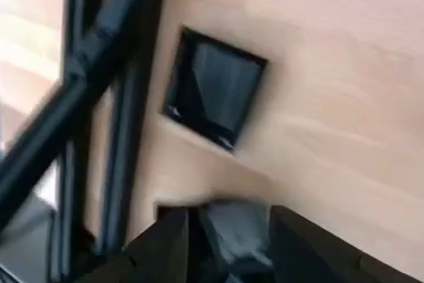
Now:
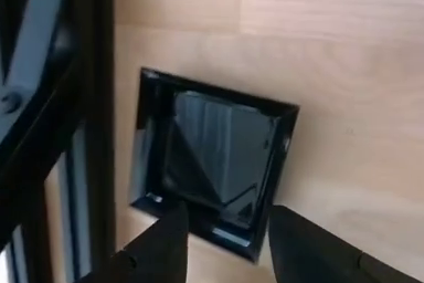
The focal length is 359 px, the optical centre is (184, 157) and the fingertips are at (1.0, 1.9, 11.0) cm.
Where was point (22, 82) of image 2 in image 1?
[108, 24]
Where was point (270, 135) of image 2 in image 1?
[250, 77]
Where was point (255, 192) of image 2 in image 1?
[237, 110]
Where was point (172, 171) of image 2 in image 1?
[189, 93]
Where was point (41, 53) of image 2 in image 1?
[120, 9]
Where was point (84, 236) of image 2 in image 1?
[123, 130]
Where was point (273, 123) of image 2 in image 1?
[253, 69]
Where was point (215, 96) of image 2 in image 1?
[222, 49]
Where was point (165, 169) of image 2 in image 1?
[184, 91]
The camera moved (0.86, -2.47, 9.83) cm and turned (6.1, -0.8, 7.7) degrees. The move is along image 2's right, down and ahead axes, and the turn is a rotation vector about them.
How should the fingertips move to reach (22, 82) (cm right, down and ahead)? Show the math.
Match in image 1: (108, 24)
Lens distortion: small
Without the rotation = (108, 24) rotated by (-6.1, 0.8, -7.7) degrees = (101, 77)
Shift in x = 101 − 22 = 79 px
Pixels from centre = 101 − 184 = -83 px
Depth = (focal length × move right − pixels from centre × move ahead) ÷ shift = (359 × 0.86 − (-83) × 9.83) ÷ 79 = (308.74 − (-815.89)) ÷ 79 = 1124.63 ÷ 79 = 14.2 cm
Right of the camera = (x − centre x) × depth ÷ focal length = (22 − 184) × 14.2 ÷ 359 = -6.4 cm
Down from the camera = (y − centre y) × depth ÷ focal length = (82 − 157) × 14.2 ÷ 359 = -3.0 cm
Offset = (right, down, depth) − fingertips = (-6.4, -3.0, 14.2) − (1.0, 1.9, 11.0) = (-7.4, -4.9, 3.2) cm
If I closed now, would that point be between the fingertips? no
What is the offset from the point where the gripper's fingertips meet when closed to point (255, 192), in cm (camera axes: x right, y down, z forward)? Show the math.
Match in image 1: (237, 110)
Lens distortion: small
Without the rotation = (237, 110) rotated by (-6.1, 0.8, -7.7) degrees = (237, 141)
Shift in y = 141 − 192 = -51 px
Pixels from centre = 141 − 157 = -16 px
Depth = (focal length × move down − pixels from centre × move ahead) ÷ shift = (359 × (-2.47) − (-16) × 9.83) ÷ (-51) = (-886.73 − (-157.28)) ÷ (-51) = -729.45 ÷ (-51) = 14.3 cm
Right of the camera = (x − centre x) × depth ÷ focal length = (255 − 184) × 14.3 ÷ 359 = 2.8 cm
Down from the camera = (y − centre y) × depth ÷ focal length = (192 − 157) × 14.3 ÷ 359 = 1.4 cm
Offset = (right, down, depth) − fingertips = (2.8, 1.4, 14.3) − (1.0, 1.9, 11.0) = (1.8, -0.5, 3.3) cm
If I closed now, would that point be between the fingertips? no
